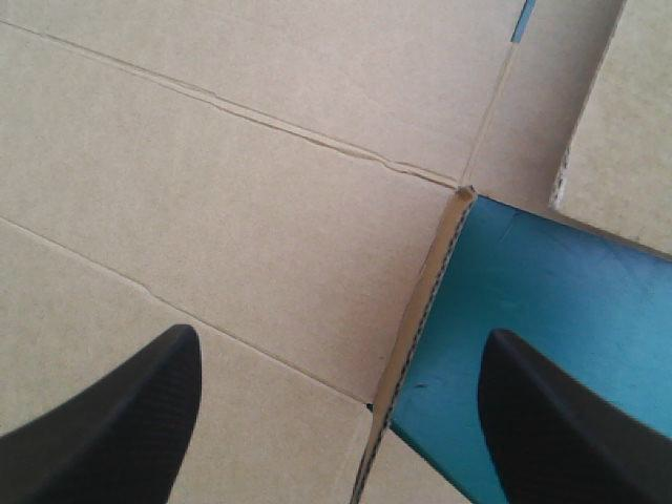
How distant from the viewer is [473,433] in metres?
0.21

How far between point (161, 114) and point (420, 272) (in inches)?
5.77

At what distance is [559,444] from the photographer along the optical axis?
84mm

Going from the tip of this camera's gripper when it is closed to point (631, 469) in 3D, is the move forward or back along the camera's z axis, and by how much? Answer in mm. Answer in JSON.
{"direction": "back", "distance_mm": 55}

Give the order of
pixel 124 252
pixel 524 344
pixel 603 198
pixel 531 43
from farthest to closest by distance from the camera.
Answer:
pixel 124 252 > pixel 531 43 > pixel 603 198 > pixel 524 344

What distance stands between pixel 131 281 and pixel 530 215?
189 millimetres

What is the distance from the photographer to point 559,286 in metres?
0.20

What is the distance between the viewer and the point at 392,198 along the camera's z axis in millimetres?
221

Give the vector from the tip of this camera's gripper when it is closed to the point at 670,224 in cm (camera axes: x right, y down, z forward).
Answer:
(8.9, -3.3, 1.8)

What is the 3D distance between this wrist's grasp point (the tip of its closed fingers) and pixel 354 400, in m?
0.11

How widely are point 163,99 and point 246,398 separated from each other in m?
0.15

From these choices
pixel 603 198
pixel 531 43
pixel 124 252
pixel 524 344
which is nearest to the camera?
pixel 524 344

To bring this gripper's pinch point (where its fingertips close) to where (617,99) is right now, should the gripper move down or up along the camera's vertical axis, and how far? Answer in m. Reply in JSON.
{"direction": "up", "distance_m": 0.065}

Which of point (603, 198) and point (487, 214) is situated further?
point (487, 214)

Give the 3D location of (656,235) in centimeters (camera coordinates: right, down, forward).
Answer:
(8.7, 0.2, 14.1)

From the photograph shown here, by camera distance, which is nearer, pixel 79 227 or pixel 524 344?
pixel 524 344

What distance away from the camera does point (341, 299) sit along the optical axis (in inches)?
8.95

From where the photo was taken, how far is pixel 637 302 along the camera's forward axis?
0.19 meters

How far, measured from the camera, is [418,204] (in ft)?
0.71

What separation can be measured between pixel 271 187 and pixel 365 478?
0.437 feet

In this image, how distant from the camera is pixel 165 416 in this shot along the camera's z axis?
10.0cm

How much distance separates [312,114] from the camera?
0.23 m

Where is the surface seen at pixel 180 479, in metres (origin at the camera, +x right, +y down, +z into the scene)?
(-0.075, 0.122, 0.253)

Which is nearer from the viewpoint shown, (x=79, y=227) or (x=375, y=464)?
(x=375, y=464)

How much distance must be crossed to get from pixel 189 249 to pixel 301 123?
0.267 feet

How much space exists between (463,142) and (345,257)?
6.9 cm

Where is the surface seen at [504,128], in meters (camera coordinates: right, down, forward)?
(0.067, -0.039, 0.207)
